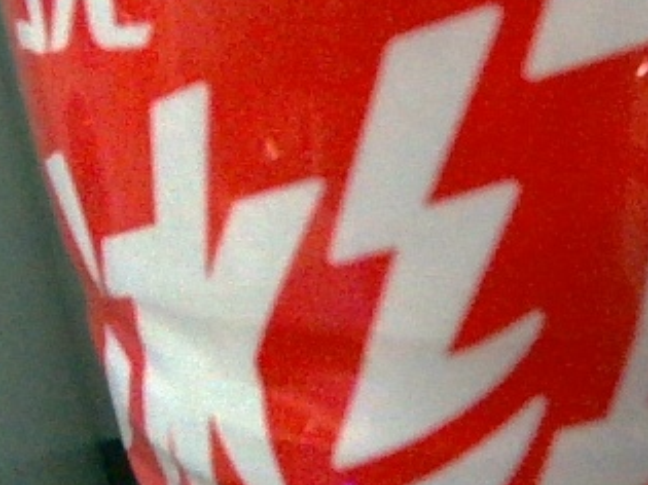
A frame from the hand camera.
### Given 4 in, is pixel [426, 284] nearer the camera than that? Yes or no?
Yes.

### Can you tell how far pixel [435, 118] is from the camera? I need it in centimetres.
6.1

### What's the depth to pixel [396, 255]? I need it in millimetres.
66

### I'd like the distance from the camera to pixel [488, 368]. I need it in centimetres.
7.4

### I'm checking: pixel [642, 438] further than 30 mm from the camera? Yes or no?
Yes.

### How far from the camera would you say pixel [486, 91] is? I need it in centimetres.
5.8

